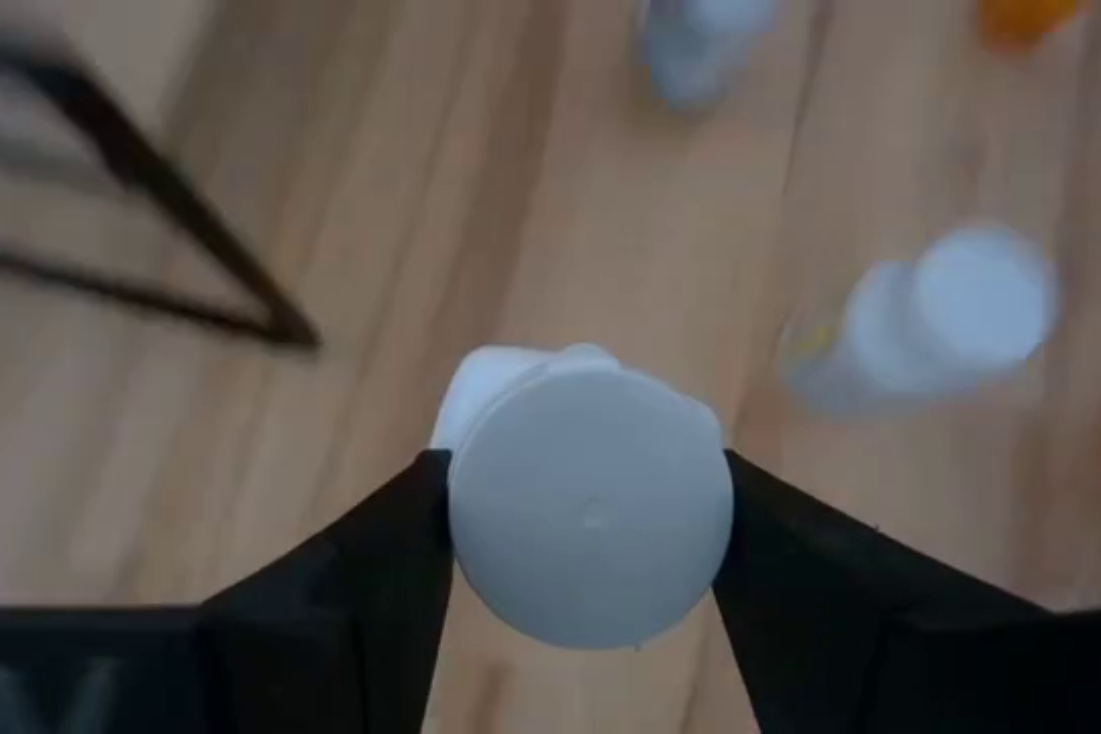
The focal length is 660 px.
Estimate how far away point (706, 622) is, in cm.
27.1
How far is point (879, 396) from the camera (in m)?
0.244
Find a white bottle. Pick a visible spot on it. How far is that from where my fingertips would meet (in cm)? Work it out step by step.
Where the fingertips would meet: pixel (585, 489), depth ≈ 11.0 cm
White bottle: pixel (942, 319), depth ≈ 20.2 cm
Ahead = object depth - fingertip depth = 20.2 - 11.0 = 9.2 cm
Right of the fingertips ≈ 11.9 cm
Down from the fingertips ≈ -3.6 cm
Straight-line distance = sqrt(ahead^2 + right^2 + down^2) = sqrt(9.2^2 + 11.9^2 + (-3.6)^2) = 15.5 cm
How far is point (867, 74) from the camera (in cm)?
32.8
